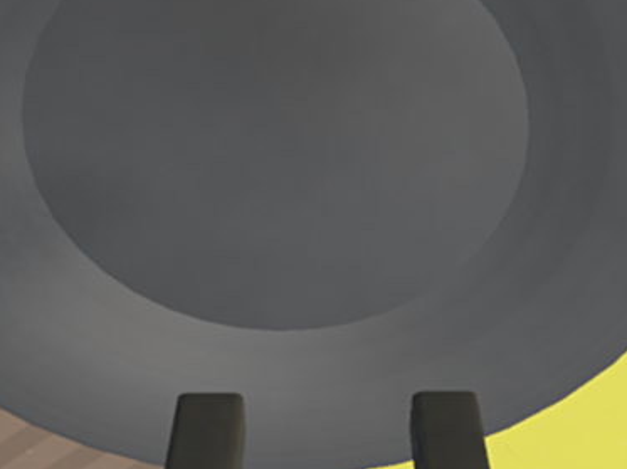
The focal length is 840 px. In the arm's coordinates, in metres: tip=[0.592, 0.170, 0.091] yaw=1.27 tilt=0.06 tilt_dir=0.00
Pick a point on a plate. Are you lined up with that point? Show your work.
Plate: pixel (291, 79)
Where the gripper would land: (321, 104)
Offset right in the picture ≈ -0.006 m
Offset up in the picture ≈ 0.007 m
Picture right, in the arm's axes = (cos(yaw), sin(yaw)) = (cos(1.27), sin(1.27)) = (0.296, 0.955)
Picture up, in the arm's axes = (-sin(yaw), cos(yaw)) = (-0.955, 0.296)
Move = offset right × picture right + offset up × picture up = -0.006 × (0.296, 0.955) + 0.007 × (-0.955, 0.296) = (-0.008, -0.004) m
Goal = tip + move = (0.592, 0.170) + (-0.008, -0.004) = (0.584, 0.166) m
Distance to move = √((-0.008)² + (-0.004)²) = 0.009 m
Lined up (within 0.02 m)? 0.009 < 0.02, so yes
